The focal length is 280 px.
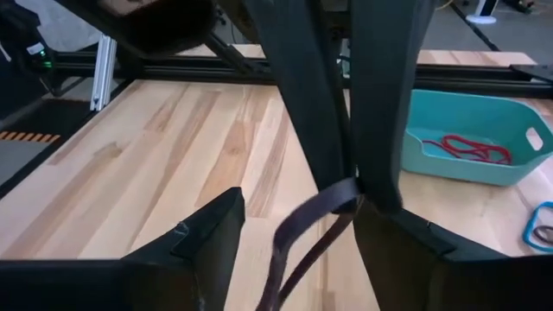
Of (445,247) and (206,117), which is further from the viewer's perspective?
(206,117)

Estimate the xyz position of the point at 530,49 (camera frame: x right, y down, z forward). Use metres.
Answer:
(2.198, -0.889, 2.400)

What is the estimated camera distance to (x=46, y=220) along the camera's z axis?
0.984 ft

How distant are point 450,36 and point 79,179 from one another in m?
3.250

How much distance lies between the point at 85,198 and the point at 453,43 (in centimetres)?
309.1

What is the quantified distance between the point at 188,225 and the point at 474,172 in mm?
331

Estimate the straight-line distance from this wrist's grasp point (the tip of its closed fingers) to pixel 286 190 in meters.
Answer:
0.213

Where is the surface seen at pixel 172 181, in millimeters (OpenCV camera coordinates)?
(-123, 35, 338)

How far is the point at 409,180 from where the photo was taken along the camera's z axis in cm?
32.5

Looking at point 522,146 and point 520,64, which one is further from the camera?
point 520,64

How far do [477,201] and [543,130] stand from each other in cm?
10.3

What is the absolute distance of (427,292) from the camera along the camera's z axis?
0.208 ft

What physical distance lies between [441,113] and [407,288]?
360mm

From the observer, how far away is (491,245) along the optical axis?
0.261 metres

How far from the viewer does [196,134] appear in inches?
15.97

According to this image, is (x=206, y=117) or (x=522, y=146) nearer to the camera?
(x=522, y=146)

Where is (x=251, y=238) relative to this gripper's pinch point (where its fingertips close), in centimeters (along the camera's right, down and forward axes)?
(-3.3, 6.6, 16.8)

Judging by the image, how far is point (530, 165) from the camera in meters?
0.279

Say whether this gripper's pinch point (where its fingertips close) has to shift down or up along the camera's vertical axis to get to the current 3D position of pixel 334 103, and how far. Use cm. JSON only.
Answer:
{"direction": "up", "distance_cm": 2.8}

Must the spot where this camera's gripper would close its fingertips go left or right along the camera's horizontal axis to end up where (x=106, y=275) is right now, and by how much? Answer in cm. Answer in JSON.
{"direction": "left", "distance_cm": 3.1}

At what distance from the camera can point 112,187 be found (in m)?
0.334

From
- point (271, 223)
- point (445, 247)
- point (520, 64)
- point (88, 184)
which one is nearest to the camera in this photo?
point (445, 247)

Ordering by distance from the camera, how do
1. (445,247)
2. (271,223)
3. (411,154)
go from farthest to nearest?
(411,154)
(271,223)
(445,247)

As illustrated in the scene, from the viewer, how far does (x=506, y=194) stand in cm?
30.4

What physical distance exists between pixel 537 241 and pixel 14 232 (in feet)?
1.702

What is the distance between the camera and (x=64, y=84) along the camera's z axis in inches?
21.86

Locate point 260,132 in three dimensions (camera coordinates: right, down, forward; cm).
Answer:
(-2.1, -2.9, 40.4)
